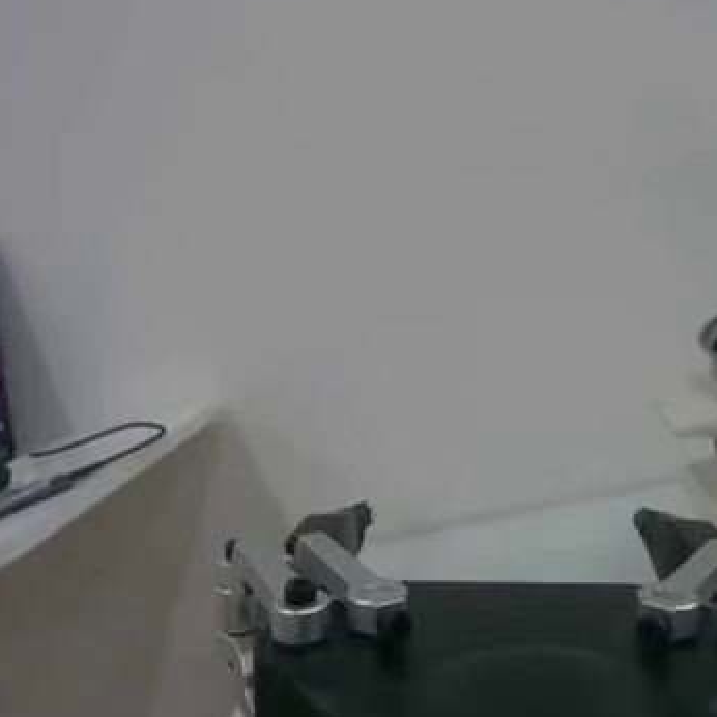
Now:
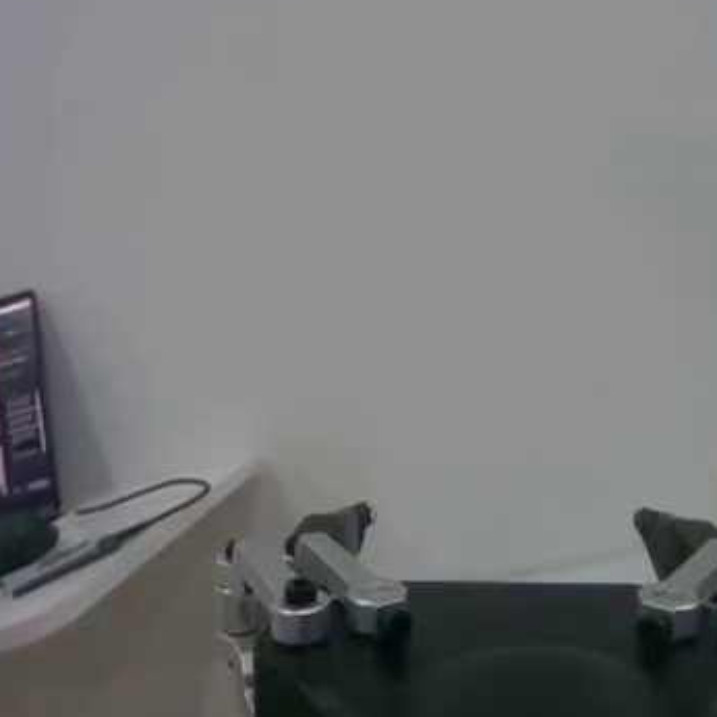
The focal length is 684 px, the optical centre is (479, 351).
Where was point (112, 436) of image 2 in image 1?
[68, 381]
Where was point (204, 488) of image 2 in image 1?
[160, 430]
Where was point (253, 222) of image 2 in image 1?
[212, 164]
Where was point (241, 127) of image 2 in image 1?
[199, 64]
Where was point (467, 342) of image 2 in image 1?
[429, 291]
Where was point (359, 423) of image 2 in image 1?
[320, 371]
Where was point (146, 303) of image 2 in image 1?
[101, 246]
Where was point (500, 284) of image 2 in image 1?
[463, 233]
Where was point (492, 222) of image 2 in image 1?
[456, 169]
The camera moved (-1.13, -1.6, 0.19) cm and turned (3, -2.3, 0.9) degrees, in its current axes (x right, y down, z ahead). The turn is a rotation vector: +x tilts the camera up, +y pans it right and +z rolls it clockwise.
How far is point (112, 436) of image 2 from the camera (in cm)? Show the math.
In image 1: (68, 381)
Lens distortion: small
Without the rotation = (68, 381) rotated by (-3, 2.3, -0.9) degrees = (104, 422)
Disparity in y = 422 - 436 = -14 px
Pixels from centre = 422 - 351 = 71 px
Depth = (focal length · move down - pixels from centre · move ahead) / disparity = (684 · (-1.6) - 71 · 0.19) / (-14) = (-1094.4 - 13.49) / (-14) = -1107.89 / (-14) = 79.1 cm
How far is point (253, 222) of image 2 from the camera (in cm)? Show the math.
In image 1: (212, 164)
Lens distortion: small
Without the rotation = (212, 164) rotated by (-3, 2.3, -0.9) degrees = (244, 208)
Disparity in y = 208 - 222 = -14 px
Pixels from centre = 208 - 351 = -143 px
Depth = (focal length · move down - pixels from centre · move ahead) / disparity = (684 · (-1.6) - (-143) · 0.19) / (-14) = (-1094.4 - (-27.17)) / (-14) = -1067.23 / (-14) = 76.2 cm
